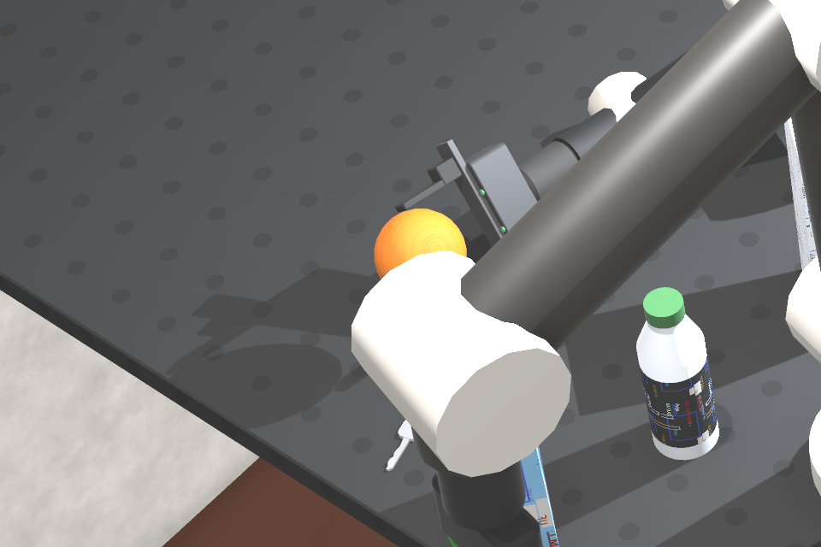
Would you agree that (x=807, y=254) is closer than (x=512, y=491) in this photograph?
No

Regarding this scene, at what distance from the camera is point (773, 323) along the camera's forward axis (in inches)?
94.01

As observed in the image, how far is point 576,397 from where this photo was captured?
7.779 ft

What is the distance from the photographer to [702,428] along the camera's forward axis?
7.505ft

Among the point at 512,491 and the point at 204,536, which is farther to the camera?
the point at 204,536

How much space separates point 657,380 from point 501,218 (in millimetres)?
212

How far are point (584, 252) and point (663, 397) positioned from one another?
402 mm

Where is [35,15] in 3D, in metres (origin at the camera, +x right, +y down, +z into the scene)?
(-0.354, -0.244, 2.816)

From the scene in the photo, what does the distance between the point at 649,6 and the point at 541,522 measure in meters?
0.619

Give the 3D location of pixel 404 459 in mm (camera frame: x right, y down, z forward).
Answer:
(-5, 147, 2359)

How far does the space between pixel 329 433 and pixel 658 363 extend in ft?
0.994

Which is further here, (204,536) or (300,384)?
(204,536)

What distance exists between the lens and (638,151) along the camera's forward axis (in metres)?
1.880

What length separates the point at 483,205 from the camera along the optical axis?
7.796 ft

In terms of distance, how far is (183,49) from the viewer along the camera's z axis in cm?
274.4

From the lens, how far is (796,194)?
2.322m

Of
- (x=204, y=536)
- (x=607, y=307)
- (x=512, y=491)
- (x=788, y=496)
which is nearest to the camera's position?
(x=512, y=491)

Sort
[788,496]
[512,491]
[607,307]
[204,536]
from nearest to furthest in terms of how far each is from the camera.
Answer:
1. [512,491]
2. [788,496]
3. [607,307]
4. [204,536]

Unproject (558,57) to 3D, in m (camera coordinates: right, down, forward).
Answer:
(0.131, -0.192, 2.647)

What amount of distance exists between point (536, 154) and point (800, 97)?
0.535m

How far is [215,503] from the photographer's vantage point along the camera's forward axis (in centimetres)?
361.7

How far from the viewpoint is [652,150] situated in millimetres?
1878

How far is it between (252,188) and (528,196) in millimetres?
317
